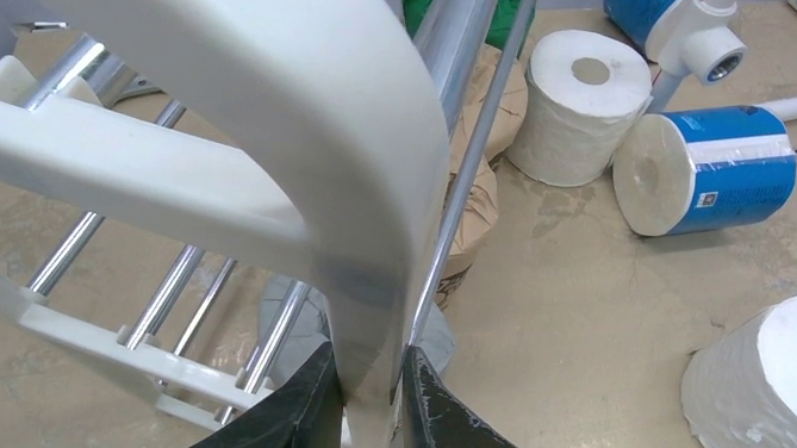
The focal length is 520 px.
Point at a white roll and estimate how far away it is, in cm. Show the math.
Pixel: (587, 72)
Edge pixels: (561, 185), (602, 34)
Size in the image = √((602 − 561)² + (185 − 34)²) = 156 px
Physical size ≈ 14.5 cm
Distance = focal length × physical size / size in the image = 520 × 14.5 / 156 = 48.3 cm
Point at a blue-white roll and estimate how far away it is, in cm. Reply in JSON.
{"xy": [633, 4], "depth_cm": 59.0}
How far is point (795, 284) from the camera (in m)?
0.49
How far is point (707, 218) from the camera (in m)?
0.44
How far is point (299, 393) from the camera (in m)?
0.10
